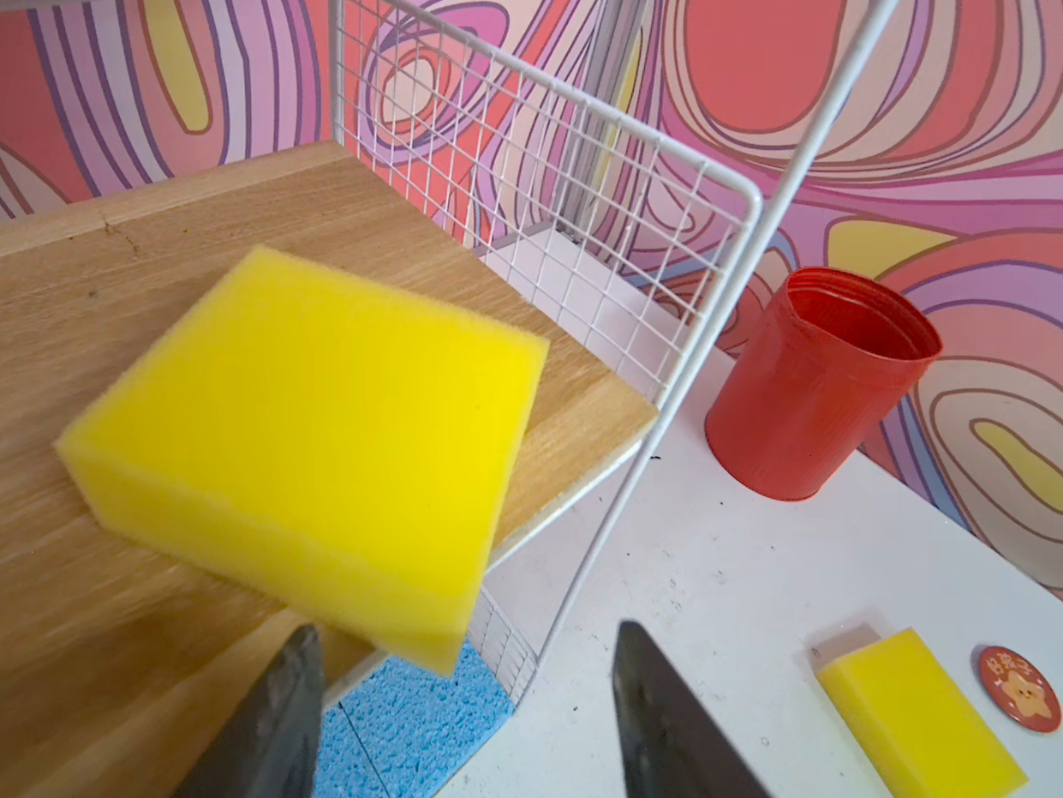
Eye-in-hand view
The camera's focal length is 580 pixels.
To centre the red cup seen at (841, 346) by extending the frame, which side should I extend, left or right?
Right.
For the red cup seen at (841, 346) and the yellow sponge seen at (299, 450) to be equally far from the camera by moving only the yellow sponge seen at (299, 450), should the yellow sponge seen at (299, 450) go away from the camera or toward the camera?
Away from the camera.
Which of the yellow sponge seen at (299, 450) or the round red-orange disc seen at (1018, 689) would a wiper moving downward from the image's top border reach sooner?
The yellow sponge.
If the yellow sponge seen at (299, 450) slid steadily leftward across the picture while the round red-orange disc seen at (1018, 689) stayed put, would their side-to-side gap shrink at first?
No.
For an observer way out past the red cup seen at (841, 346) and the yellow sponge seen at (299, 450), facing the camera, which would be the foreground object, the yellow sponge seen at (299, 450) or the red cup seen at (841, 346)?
The red cup.
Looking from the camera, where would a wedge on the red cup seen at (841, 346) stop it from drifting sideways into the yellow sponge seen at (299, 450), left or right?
Left.
